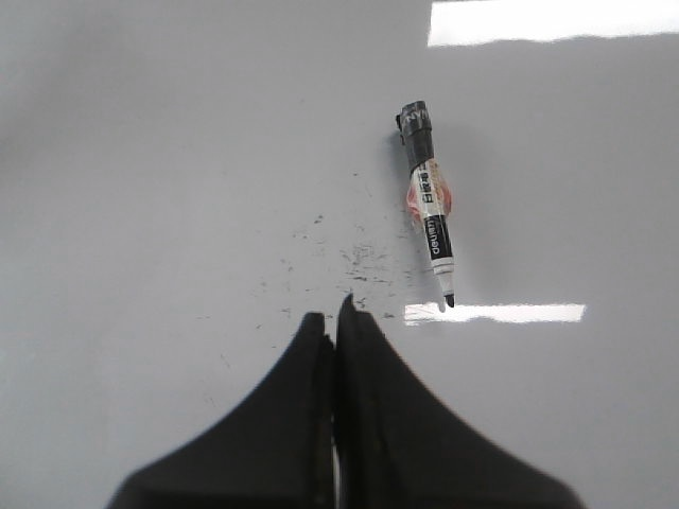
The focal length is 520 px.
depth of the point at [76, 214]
37.1 centimetres
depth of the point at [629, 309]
33.7 centimetres
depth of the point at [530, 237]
35.1 centimetres
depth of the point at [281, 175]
37.0 centimetres
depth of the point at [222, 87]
38.6 centimetres
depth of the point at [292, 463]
6.2 centimetres
